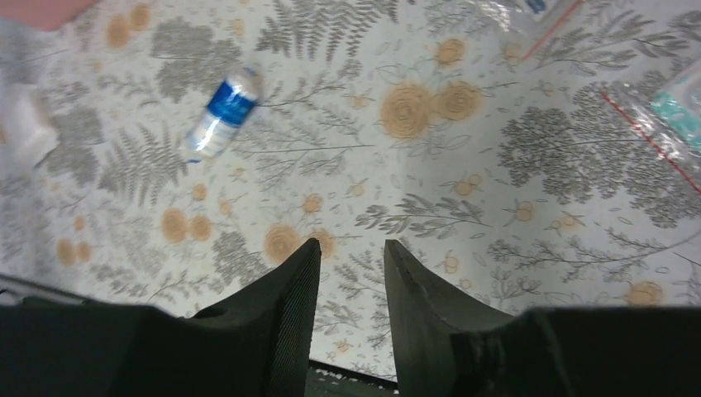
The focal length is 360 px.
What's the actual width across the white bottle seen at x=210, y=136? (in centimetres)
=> ~3.3 cm
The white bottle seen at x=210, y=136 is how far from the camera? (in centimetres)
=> ~34.0 cm
